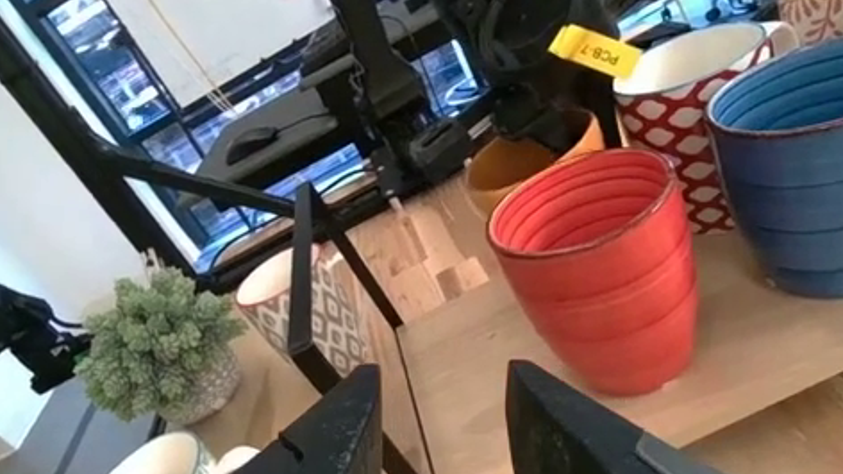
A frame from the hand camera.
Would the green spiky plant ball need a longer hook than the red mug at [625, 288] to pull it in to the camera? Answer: yes
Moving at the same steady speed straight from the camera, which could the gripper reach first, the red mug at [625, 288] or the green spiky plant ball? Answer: the red mug
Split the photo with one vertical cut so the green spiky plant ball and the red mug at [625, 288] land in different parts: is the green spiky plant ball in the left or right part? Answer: left
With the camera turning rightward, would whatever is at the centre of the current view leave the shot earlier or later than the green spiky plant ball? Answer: later
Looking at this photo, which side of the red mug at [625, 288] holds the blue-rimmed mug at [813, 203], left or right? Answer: right
